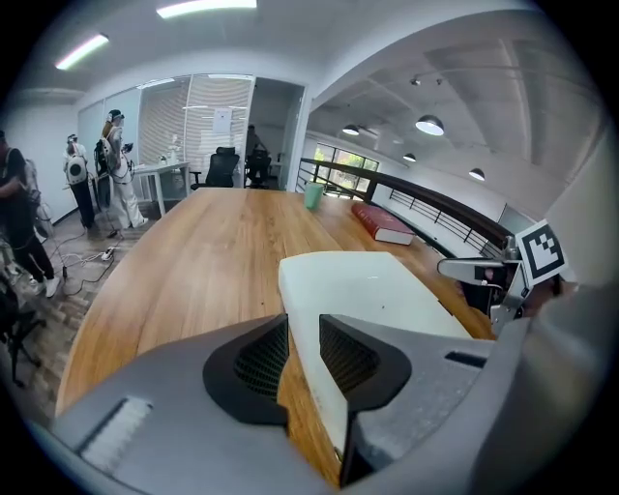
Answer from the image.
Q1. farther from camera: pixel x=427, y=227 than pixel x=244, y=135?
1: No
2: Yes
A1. 2: Yes

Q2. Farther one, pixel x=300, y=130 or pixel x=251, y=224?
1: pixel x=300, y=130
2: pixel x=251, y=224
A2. 1: pixel x=300, y=130

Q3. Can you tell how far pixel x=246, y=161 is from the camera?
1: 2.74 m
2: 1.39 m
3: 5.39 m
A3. 1: 2.74 m

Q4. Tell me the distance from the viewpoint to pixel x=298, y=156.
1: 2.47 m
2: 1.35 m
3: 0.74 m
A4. 1: 2.47 m

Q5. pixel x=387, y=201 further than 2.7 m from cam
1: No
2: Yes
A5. 2: Yes

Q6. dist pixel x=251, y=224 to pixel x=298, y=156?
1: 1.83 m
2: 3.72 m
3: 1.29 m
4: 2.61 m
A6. 4: 2.61 m

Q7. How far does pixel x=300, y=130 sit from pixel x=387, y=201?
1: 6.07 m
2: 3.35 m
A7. 1: 6.07 m

